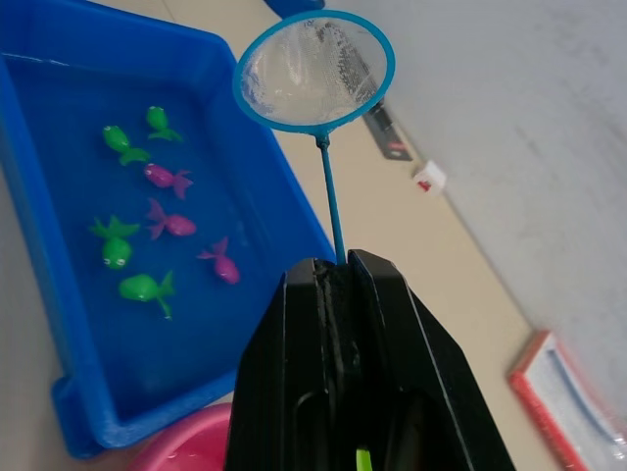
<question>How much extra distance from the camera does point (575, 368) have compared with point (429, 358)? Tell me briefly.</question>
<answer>Approximately 55.5 centimetres.</answer>
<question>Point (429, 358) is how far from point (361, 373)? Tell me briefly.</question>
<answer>Roughly 1.2 centimetres in a straight line.</answer>
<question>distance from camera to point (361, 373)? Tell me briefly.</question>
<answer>That's 6.5 centimetres.</answer>
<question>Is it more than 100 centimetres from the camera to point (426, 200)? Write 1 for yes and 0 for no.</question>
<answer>0</answer>
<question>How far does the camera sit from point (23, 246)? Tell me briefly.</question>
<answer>Close to 22.5 centimetres.</answer>
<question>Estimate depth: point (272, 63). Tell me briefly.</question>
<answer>It's about 17.6 centimetres away.</answer>
